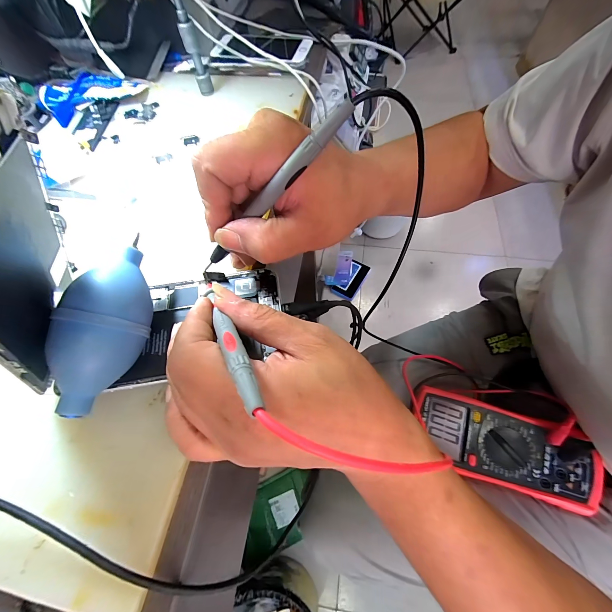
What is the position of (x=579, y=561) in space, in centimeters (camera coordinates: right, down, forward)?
(28.1, 26.2, 27.7)

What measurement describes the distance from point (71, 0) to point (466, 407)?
25.02 inches

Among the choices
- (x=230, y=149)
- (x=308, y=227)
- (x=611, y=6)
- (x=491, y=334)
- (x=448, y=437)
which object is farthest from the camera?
(x=611, y=6)

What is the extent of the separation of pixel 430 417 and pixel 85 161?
490 mm

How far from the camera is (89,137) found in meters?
0.307

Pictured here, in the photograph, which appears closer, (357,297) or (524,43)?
(357,297)

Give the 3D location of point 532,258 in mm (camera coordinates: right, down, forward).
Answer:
(928, -194, 1104)

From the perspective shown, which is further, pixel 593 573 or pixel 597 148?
pixel 593 573

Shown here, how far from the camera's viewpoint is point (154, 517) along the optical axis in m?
0.152

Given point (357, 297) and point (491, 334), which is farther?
point (357, 297)

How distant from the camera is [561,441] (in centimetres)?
28.1

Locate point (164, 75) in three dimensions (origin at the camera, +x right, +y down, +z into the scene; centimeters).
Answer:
(-19.0, -31.0, 36.2)

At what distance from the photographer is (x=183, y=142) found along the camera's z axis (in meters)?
0.296

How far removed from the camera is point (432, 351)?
0.389m

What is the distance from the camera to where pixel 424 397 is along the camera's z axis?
33.7 centimetres

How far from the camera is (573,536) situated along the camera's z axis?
0.908 feet

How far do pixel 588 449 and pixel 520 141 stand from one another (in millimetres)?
317

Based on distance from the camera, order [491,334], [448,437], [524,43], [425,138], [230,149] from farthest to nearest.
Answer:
1. [524,43]
2. [491,334]
3. [448,437]
4. [425,138]
5. [230,149]

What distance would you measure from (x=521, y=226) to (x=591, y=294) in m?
1.086

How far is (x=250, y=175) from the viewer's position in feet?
0.506

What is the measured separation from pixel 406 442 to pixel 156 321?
186mm

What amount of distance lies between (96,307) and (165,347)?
0.053 m

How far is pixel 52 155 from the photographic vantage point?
0.292 meters
